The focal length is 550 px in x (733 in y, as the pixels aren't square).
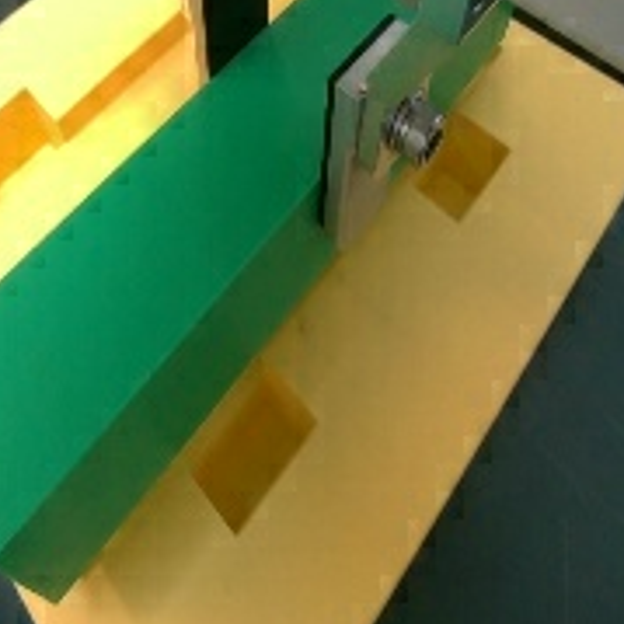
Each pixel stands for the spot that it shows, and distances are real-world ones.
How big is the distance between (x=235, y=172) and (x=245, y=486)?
0.081 meters

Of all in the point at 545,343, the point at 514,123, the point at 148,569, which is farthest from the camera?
the point at 545,343

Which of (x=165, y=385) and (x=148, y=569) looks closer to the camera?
(x=165, y=385)

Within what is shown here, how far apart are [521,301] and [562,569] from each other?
2.94 inches

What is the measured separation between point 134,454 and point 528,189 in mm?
144

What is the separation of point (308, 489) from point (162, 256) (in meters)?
0.064

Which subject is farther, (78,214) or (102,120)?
(102,120)

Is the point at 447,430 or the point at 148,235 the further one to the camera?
the point at 447,430

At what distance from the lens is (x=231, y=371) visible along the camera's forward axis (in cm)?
13.3

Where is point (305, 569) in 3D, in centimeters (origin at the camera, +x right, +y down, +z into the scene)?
(-0.2, 4.9, 14.1)

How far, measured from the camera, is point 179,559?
0.463 feet

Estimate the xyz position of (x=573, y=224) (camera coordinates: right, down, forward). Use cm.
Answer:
(8.4, -2.1, 18.3)

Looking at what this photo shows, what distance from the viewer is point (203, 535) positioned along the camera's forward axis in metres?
0.144

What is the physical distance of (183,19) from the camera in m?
0.229

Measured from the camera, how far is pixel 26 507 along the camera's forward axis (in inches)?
3.71

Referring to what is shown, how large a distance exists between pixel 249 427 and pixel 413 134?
97mm

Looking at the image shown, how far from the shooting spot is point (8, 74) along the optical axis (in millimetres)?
210

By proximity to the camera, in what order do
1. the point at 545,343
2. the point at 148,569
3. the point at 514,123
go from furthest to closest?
the point at 545,343, the point at 514,123, the point at 148,569

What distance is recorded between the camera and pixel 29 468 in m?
0.097

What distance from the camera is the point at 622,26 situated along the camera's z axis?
5.8cm

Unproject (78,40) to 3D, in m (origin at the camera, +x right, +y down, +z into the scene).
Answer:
(-0.099, -0.087, 0.218)

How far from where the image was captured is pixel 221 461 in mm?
174

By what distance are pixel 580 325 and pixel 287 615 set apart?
157 mm
